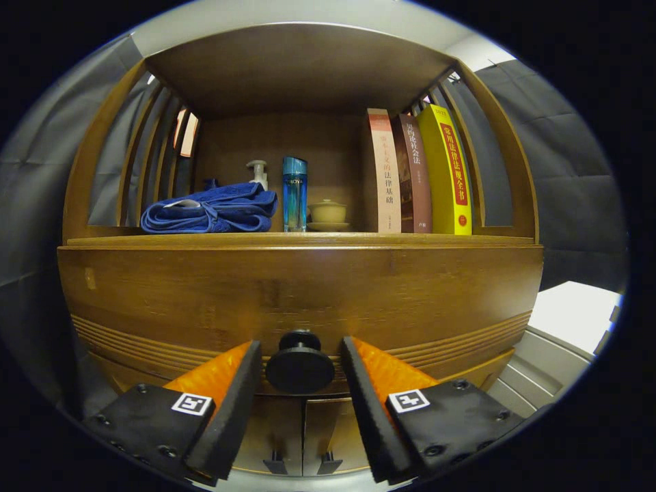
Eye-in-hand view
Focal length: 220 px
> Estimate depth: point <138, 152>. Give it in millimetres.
Maybe 241 mm.
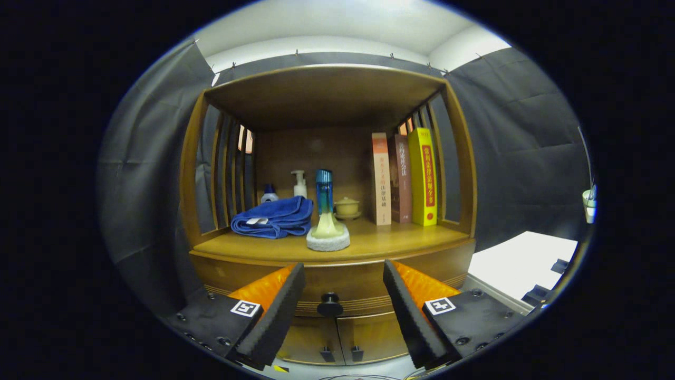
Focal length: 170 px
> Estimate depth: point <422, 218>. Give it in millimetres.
Maybe 391 mm.
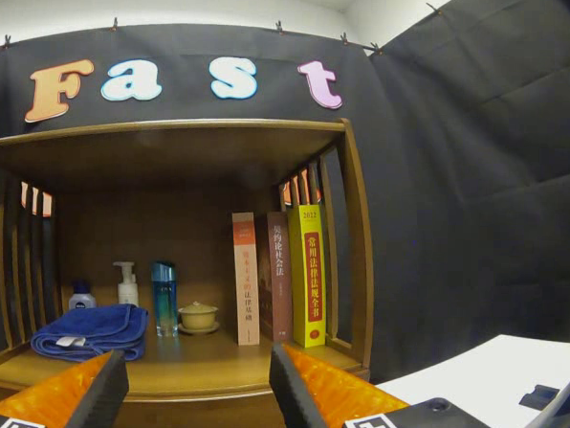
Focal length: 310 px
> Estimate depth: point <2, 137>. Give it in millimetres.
Maybe 835 mm.
